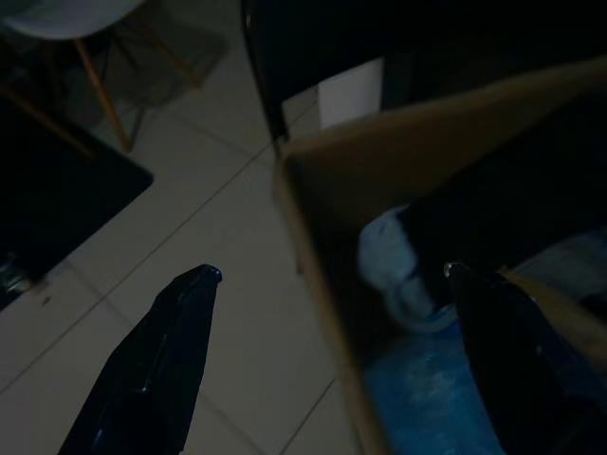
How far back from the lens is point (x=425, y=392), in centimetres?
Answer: approx. 29.0 centimetres
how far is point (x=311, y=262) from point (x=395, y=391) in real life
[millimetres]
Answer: approx. 125 millimetres
